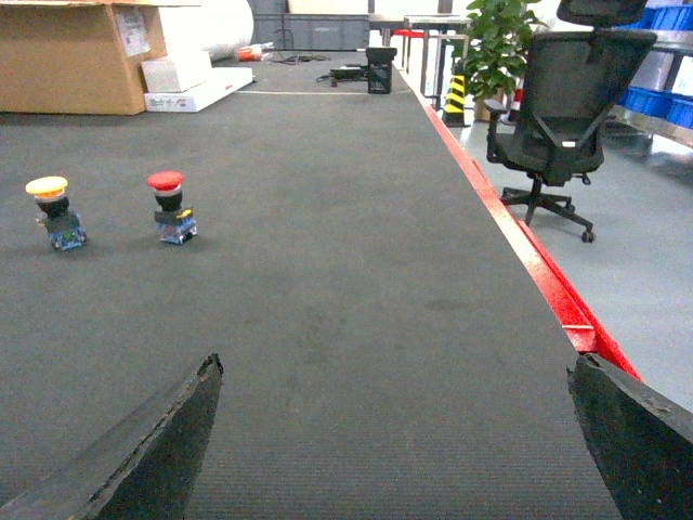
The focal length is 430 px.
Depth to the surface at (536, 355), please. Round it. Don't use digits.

Thirty-six centimetres

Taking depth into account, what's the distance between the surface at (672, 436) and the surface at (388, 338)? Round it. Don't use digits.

Thirty centimetres

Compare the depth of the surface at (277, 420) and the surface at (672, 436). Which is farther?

The surface at (277, 420)

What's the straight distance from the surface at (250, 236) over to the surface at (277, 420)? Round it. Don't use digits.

Twenty-nine centimetres

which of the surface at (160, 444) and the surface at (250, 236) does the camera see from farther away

The surface at (250, 236)

